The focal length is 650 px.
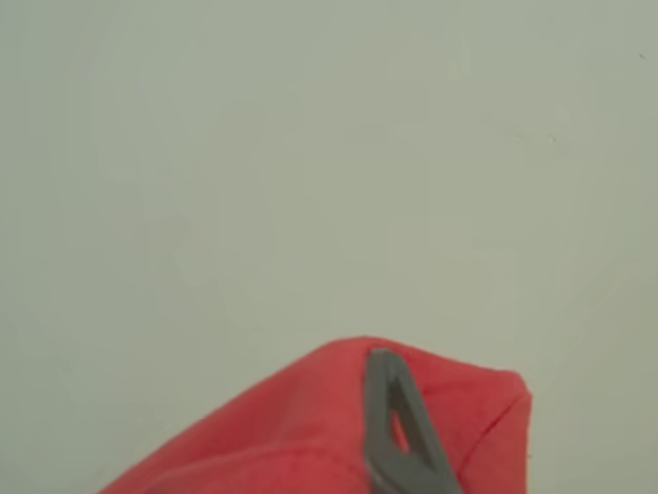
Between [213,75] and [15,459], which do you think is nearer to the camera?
[213,75]

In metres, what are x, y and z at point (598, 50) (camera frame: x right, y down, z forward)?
(0.173, -0.127, 0.408)

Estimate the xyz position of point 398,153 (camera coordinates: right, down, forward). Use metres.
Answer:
(0.047, -0.062, 0.431)

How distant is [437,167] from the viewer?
43.0cm

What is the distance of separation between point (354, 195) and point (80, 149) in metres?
0.19

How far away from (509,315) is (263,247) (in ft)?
0.60

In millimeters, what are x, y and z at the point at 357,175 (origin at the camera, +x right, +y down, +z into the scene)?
(20, -48, 436)

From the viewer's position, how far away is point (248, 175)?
443 mm

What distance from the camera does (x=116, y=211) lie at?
1.498 ft

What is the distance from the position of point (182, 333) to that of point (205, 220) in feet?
0.28

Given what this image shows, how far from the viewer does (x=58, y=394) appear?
48.5cm

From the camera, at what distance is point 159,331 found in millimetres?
470

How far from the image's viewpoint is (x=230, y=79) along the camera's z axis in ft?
1.42

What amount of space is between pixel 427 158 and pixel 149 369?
10.07 inches

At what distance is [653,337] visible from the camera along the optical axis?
43.7cm

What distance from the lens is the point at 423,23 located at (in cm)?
41.7

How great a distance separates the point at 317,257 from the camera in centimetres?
44.8

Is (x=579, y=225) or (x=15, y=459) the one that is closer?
(x=579, y=225)

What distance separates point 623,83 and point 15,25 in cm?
39.5

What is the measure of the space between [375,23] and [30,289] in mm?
305

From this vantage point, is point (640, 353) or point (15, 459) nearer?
point (640, 353)
